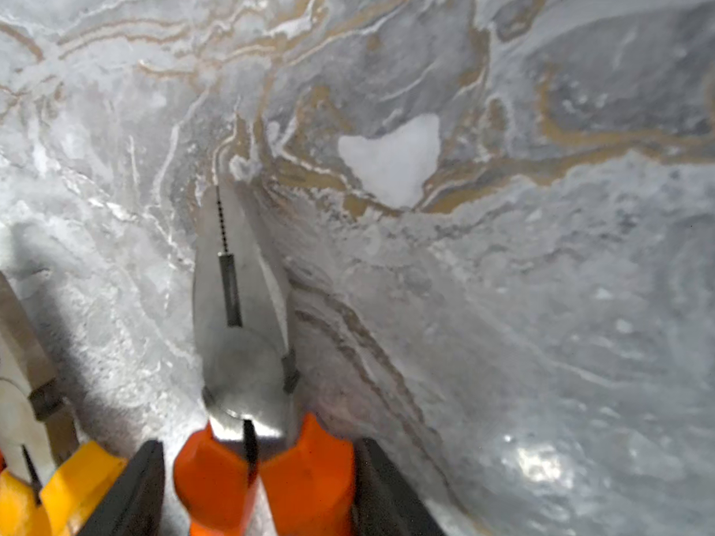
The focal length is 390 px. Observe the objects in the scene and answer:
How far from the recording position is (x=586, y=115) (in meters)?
0.083

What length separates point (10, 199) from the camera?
97mm

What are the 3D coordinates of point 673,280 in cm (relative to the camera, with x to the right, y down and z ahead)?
(5.5, 0.2, 8.7)

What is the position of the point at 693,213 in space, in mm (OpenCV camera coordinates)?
(57, -10, 85)

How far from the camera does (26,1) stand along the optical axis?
85 millimetres

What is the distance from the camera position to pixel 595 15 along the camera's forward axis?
79mm

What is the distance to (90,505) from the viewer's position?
0.096 meters

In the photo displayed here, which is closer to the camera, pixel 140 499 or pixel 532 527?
pixel 140 499

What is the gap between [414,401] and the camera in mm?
97

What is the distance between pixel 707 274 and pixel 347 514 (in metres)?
0.079

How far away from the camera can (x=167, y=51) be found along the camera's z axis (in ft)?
0.281

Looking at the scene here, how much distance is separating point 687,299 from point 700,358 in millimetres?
11

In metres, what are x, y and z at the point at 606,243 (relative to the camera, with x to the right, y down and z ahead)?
(0.045, -0.005, 0.087)

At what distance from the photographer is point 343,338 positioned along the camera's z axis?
0.096 metres

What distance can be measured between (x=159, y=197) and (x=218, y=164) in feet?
0.063

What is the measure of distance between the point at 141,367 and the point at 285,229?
5.9cm

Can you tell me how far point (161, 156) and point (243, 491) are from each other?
0.255ft

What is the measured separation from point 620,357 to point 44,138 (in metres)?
0.147

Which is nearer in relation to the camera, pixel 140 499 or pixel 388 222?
pixel 140 499

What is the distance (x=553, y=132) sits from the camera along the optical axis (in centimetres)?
8.4

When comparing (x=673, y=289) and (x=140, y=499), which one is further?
(x=673, y=289)
